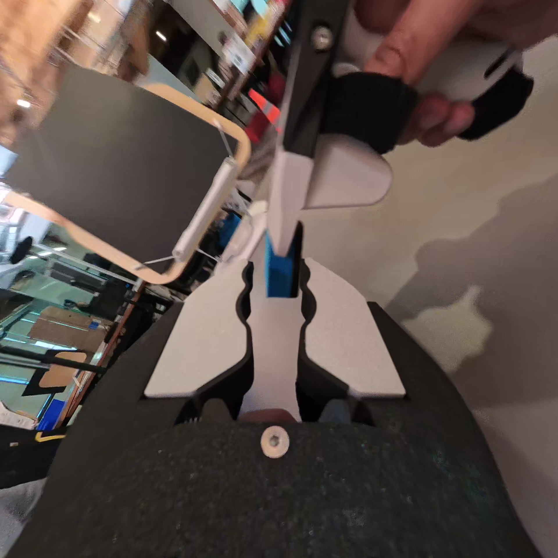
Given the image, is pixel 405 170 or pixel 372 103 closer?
pixel 372 103

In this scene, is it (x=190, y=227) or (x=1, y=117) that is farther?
(x=1, y=117)

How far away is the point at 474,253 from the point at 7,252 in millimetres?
6337

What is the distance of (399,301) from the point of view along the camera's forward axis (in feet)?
0.69

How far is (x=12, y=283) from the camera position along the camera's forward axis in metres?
4.77

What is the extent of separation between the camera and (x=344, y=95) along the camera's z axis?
95mm

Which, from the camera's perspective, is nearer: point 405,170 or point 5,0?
point 405,170

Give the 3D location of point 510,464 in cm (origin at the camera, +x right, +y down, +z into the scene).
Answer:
(12.1, 9.7, 12.3)

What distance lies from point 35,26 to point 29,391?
4919 millimetres

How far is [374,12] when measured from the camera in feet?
0.33

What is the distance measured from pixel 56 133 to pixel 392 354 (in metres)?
0.71

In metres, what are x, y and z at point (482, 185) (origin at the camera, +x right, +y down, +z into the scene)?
(0.172, -0.079, 0.198)

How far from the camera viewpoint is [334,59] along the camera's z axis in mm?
89

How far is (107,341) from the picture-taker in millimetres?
2055

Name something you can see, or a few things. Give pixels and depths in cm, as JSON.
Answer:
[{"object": "blue block", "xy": [279, 276], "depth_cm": 14.8}]

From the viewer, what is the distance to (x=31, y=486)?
2.602ft

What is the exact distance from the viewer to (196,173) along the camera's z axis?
430mm

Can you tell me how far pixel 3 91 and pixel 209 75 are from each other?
305.0 cm
